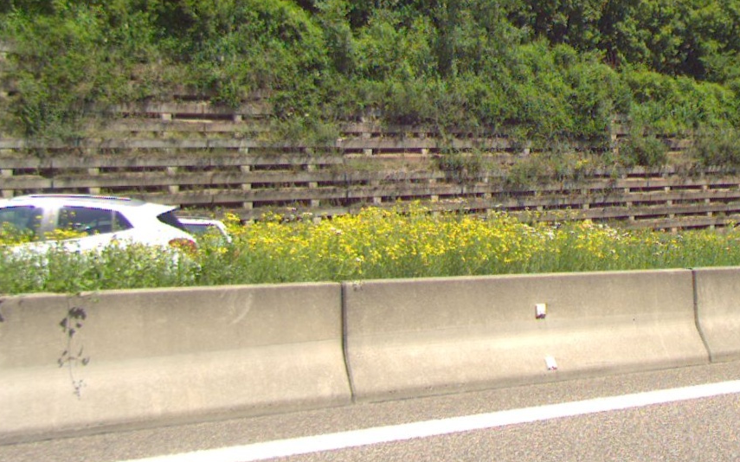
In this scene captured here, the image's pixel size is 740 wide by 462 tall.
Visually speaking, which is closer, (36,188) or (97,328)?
(97,328)

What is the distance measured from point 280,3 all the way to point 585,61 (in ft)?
46.4

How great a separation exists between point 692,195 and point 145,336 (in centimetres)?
3629

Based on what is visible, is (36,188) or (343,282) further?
(36,188)

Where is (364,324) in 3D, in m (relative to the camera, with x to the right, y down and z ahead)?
(-0.02, 0.66, 6.36)

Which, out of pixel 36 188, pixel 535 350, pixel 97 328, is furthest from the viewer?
pixel 36 188

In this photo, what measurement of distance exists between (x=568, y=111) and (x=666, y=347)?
29.9 meters

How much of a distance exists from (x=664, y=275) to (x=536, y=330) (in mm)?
1511

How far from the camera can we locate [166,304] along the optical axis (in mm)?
5773

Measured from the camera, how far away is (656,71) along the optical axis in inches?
1536

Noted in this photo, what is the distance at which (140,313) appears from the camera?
5701 mm

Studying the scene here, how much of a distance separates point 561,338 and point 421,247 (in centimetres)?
140

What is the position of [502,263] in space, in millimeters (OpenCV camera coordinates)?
(1197, 282, 7582)

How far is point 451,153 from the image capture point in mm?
33193

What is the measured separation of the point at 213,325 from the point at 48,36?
24662 mm

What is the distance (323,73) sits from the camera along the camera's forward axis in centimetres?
3158

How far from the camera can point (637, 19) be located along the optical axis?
147 feet

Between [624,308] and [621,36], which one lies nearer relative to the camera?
[624,308]

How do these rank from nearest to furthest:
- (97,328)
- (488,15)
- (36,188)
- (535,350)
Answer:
(97,328) < (535,350) < (36,188) < (488,15)

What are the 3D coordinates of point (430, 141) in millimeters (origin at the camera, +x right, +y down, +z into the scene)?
(2401, -3370, 33211)

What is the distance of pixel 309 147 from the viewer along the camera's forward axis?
3077 centimetres

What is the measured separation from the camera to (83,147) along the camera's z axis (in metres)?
27.7

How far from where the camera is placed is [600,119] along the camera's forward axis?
36.4 m
